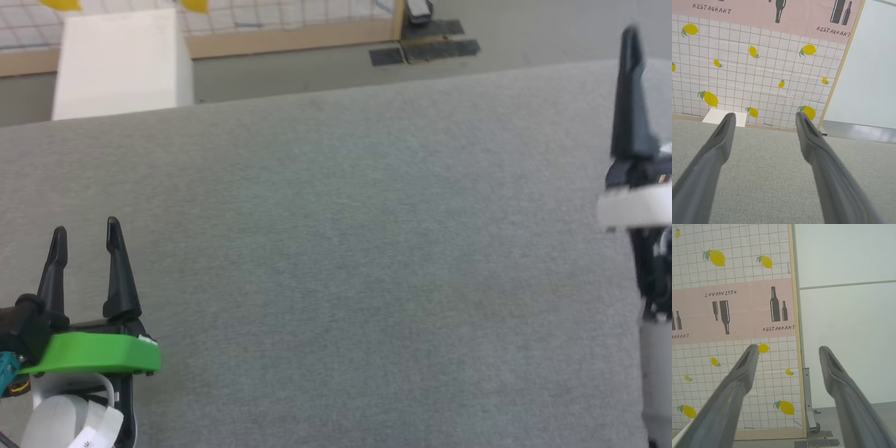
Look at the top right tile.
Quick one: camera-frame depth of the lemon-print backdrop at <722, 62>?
~71.8 cm.
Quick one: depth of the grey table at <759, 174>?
~26.1 cm.
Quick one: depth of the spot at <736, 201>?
~20.9 cm.
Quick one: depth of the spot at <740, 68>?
~74.7 cm.
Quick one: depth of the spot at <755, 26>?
~67.4 cm.
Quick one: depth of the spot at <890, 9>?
~90.4 cm.
